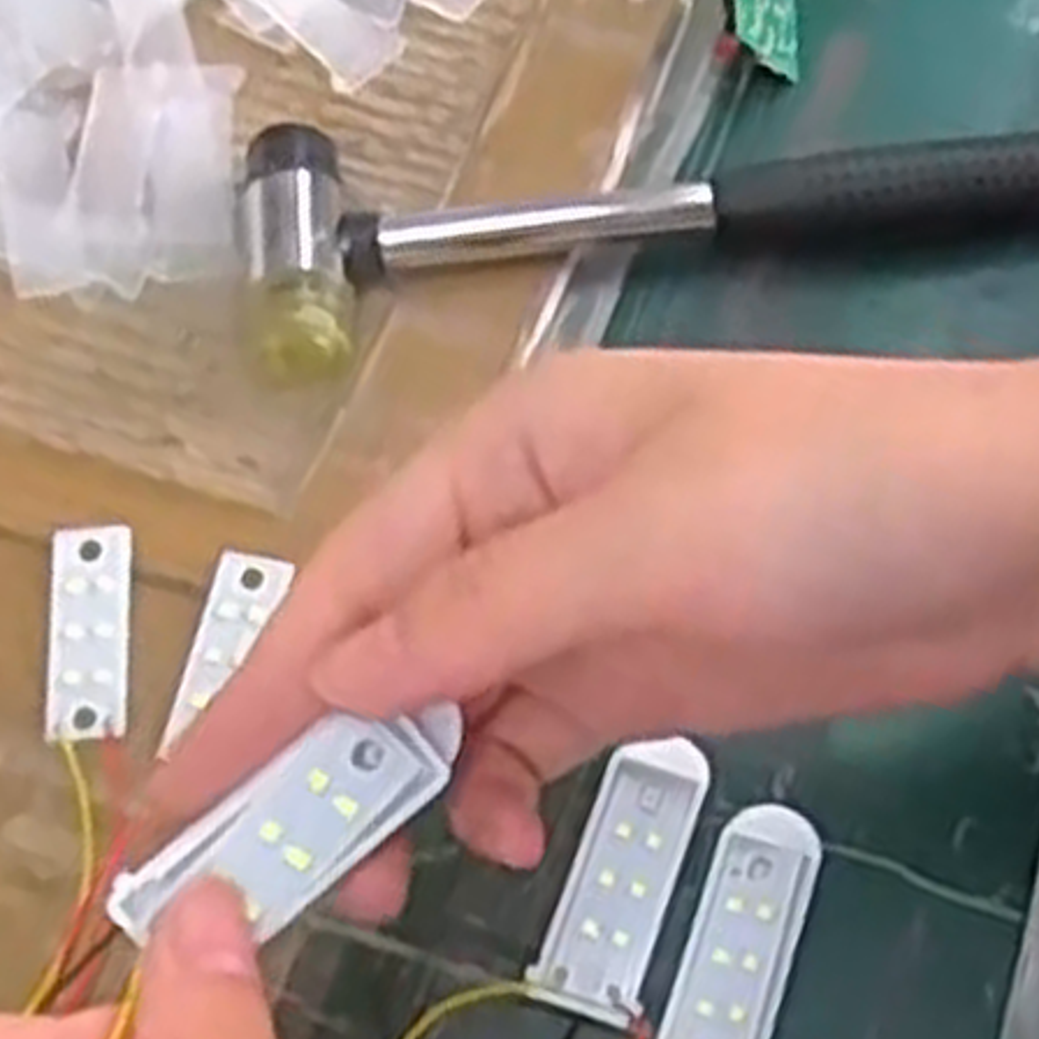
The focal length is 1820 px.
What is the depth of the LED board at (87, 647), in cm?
38.3
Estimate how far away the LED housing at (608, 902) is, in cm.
35.8
